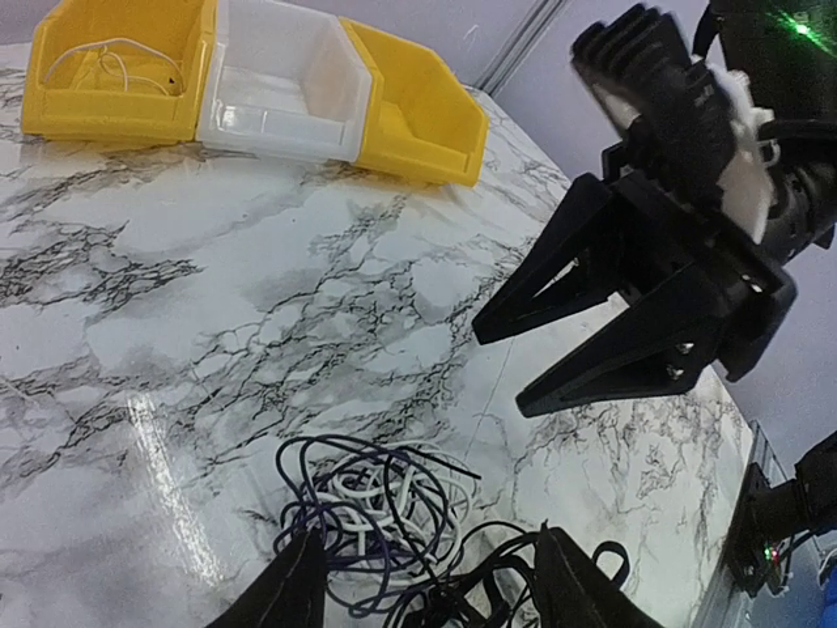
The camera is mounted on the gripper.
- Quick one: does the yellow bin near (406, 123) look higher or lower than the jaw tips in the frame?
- higher
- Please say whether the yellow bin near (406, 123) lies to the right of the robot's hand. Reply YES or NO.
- NO
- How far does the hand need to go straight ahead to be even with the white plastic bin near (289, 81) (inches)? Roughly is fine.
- 15 in
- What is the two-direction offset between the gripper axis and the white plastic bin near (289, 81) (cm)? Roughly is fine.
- left 14 cm, then up 15 cm
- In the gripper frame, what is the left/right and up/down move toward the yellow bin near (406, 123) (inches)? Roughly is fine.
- left 1 in, then up 4 in
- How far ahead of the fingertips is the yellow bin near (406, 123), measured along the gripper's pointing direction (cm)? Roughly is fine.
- 44 cm
